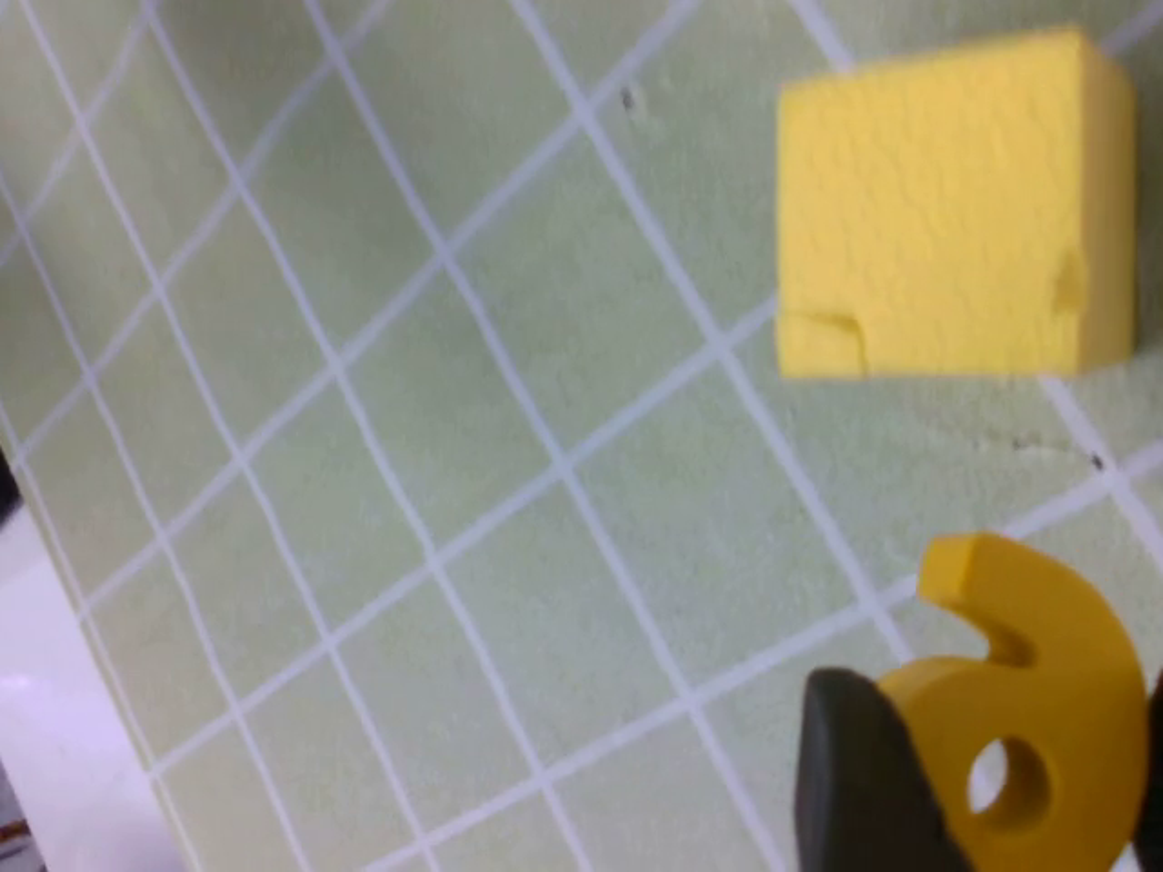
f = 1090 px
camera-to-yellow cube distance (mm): 124
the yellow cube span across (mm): 46
